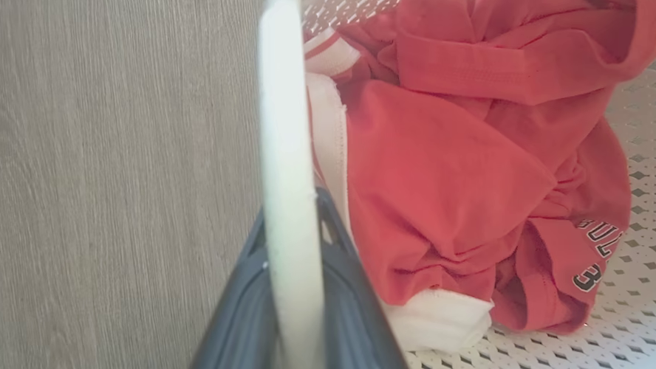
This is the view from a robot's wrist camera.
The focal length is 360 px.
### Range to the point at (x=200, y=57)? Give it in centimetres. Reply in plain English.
Somewhere near 39.8 centimetres.

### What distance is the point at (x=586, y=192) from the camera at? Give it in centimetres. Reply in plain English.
Estimated at 25.4 centimetres.

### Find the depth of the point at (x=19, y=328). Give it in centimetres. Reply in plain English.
36.6 centimetres or so.

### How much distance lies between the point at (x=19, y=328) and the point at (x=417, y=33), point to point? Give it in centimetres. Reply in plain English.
The distance is about 47.5 centimetres.

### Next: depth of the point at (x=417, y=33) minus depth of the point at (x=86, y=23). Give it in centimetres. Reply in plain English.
Around -17.6 centimetres, I think.

